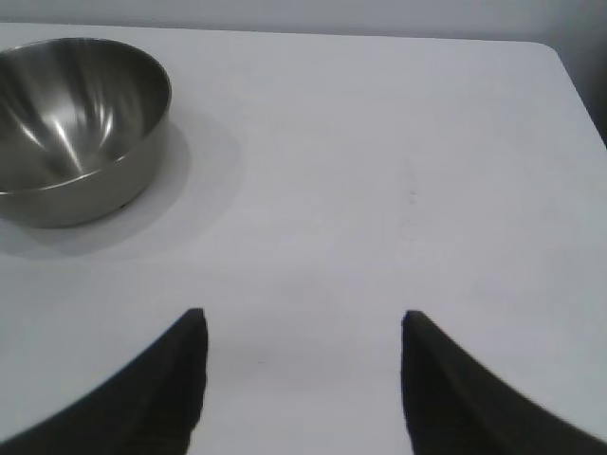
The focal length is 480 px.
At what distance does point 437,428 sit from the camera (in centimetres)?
9.5

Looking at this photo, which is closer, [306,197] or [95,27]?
[306,197]

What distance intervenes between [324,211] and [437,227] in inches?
4.07

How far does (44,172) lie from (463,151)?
16.79 inches

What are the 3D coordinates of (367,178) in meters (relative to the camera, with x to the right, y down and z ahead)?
(0.061, -0.038, 0.484)

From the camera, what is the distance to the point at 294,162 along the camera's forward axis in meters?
0.502

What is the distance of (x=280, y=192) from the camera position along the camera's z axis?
0.473m

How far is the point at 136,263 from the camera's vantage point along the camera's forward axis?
16.53 inches

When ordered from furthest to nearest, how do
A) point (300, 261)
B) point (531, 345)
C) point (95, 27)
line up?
point (95, 27), point (300, 261), point (531, 345)

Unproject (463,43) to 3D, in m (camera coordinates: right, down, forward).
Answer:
(0.208, -0.232, 0.652)

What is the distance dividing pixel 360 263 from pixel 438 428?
0.320 m

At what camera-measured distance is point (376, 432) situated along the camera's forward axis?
324 mm

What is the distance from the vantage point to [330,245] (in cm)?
42.9

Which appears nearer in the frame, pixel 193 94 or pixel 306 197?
pixel 306 197

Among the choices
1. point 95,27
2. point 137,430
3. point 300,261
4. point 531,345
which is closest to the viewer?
point 137,430

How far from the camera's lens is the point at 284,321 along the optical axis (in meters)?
0.380

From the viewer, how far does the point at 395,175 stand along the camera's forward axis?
48.6cm

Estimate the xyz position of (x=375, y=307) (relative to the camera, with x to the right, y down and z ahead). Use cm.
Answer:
(5.4, 7.2, 38.7)

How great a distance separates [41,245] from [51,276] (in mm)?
39

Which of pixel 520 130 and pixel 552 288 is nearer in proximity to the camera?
pixel 552 288

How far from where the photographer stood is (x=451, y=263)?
0.413 m

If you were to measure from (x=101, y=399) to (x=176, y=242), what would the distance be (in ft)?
1.194

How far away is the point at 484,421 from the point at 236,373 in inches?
11.81
